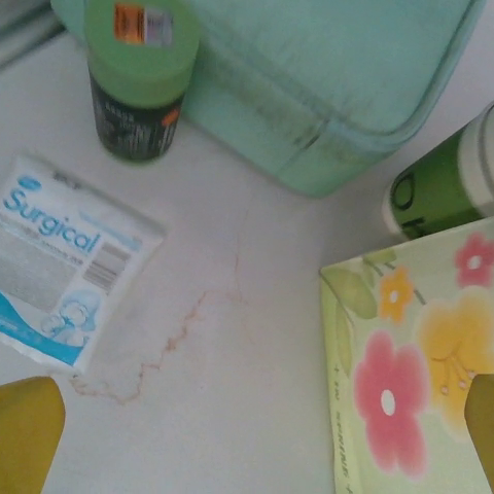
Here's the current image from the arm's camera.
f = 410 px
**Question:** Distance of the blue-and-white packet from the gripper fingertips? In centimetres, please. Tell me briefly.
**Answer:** roughly 19.4 cm

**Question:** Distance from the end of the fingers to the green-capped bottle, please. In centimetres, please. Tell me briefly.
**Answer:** That's about 14.7 cm.

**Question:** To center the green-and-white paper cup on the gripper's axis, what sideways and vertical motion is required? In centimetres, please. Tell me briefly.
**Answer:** Adjust 11.6 cm right and 0.3 cm up.

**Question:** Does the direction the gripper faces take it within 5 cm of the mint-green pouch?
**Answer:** No.

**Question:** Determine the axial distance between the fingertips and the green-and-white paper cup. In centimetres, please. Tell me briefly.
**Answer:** It's 17.7 cm.

